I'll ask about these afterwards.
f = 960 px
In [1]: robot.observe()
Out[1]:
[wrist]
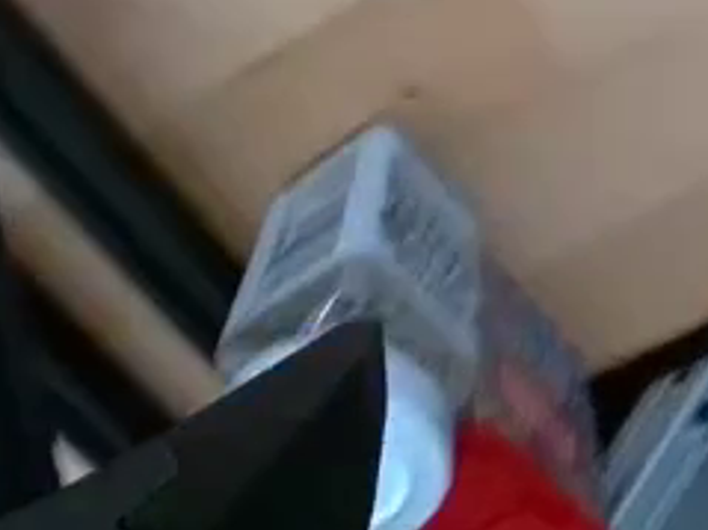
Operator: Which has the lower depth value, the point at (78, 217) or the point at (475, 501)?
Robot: the point at (475, 501)
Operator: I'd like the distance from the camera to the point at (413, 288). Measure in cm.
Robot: approx. 20.0 centimeters
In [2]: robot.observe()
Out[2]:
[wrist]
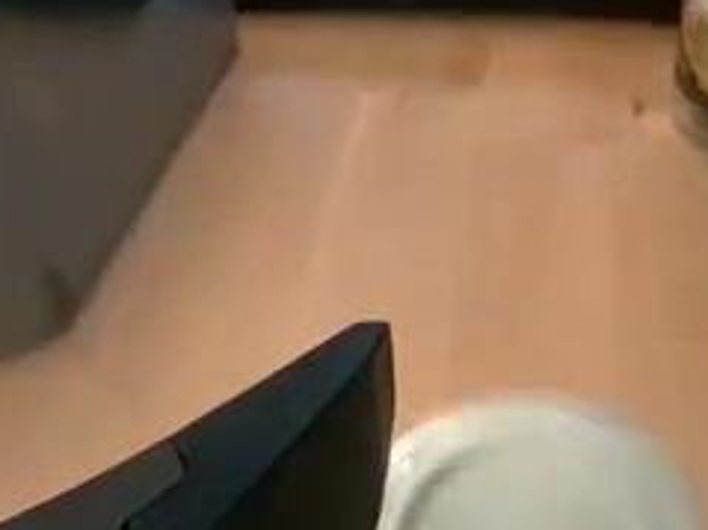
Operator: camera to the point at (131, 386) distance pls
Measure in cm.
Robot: approx. 27.8 centimeters
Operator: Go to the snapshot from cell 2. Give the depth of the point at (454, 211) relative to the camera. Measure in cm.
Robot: approx. 31.1 centimeters
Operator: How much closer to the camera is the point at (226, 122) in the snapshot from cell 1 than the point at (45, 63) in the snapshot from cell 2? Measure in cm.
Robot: 13.6 centimeters
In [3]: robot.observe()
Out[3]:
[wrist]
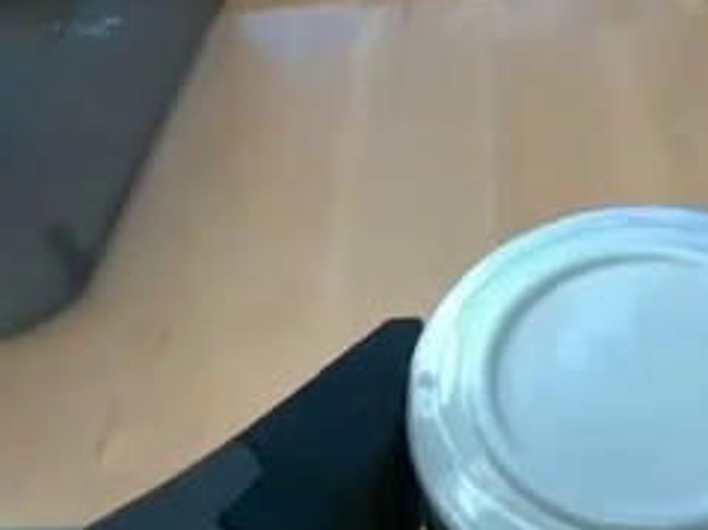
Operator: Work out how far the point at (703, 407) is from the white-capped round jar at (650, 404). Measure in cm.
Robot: approx. 0.5 centimeters
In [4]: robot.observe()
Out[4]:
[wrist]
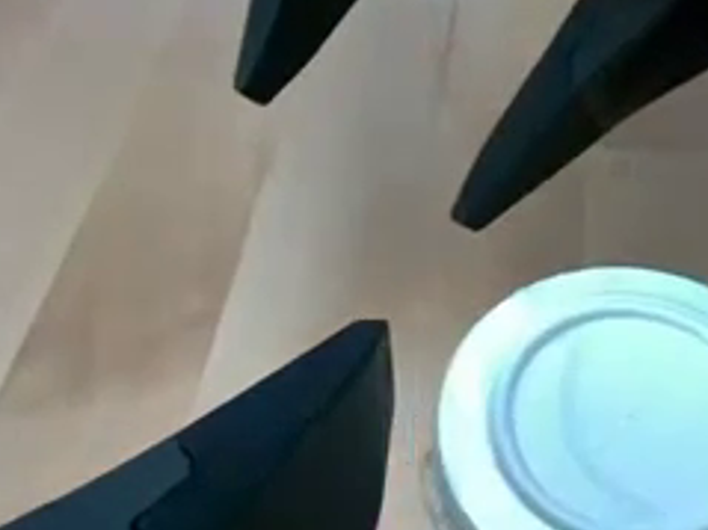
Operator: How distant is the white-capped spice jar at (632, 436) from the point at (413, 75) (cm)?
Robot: approx. 22.2 centimeters
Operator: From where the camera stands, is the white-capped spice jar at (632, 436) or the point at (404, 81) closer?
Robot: the white-capped spice jar at (632, 436)
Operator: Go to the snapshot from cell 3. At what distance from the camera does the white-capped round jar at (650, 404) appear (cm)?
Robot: approx. 8.4 centimeters
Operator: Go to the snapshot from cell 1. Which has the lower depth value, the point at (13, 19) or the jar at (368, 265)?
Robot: the jar at (368, 265)
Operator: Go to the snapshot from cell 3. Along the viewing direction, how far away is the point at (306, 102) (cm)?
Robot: approx. 30.6 centimeters
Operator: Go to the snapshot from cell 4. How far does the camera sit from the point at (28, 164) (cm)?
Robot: approx. 30.2 centimeters
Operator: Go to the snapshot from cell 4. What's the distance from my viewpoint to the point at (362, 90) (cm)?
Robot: approx. 30.9 centimeters
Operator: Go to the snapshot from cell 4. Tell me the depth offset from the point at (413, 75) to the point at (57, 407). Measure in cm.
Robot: approx. -6.7 centimeters
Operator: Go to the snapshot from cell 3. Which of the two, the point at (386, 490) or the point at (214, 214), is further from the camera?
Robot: the point at (214, 214)
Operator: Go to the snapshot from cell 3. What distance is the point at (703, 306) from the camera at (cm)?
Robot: approx. 8.9 centimeters
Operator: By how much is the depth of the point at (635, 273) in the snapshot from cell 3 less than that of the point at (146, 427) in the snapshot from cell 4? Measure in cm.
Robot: 14.5 centimeters
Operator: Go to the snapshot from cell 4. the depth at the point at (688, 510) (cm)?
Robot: approx. 9.9 centimeters
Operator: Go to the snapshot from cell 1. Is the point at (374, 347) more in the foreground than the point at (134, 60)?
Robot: yes
